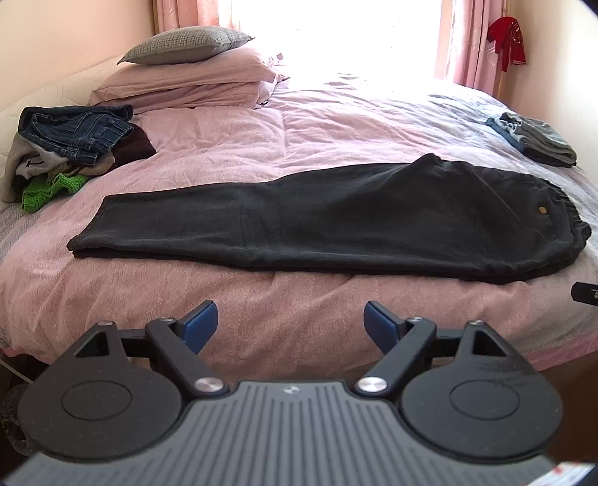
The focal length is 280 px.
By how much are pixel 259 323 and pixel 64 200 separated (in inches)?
18.53

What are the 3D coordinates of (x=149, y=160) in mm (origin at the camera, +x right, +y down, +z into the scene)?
(-317, -172, 550)

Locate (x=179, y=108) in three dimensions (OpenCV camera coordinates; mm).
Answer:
(-376, -429, 813)

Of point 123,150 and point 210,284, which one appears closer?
point 210,284

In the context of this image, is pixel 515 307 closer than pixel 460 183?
Yes

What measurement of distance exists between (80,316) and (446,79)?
2.451 meters

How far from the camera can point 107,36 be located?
106.4 cm

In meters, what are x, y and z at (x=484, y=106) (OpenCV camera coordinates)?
(0.914, -0.619, 0.983)

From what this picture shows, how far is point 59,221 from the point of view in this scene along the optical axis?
1.239 ft

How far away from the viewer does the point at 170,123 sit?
2.343 ft

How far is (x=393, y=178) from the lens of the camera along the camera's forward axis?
1.245 feet

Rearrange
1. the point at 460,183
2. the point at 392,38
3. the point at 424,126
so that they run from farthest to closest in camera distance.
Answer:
the point at 392,38
the point at 424,126
the point at 460,183

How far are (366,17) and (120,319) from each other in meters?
3.006

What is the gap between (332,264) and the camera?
0.956ft

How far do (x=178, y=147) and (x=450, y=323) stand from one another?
645 mm

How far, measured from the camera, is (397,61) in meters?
2.302

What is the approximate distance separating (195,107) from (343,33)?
88.36 inches

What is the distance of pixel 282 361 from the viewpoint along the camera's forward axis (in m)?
0.263

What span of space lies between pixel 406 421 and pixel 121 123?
74.8 centimetres

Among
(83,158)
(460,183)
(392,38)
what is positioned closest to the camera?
(460,183)

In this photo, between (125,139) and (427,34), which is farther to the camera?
(427,34)

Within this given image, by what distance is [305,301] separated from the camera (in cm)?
27.3

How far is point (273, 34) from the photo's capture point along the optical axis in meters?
1.568
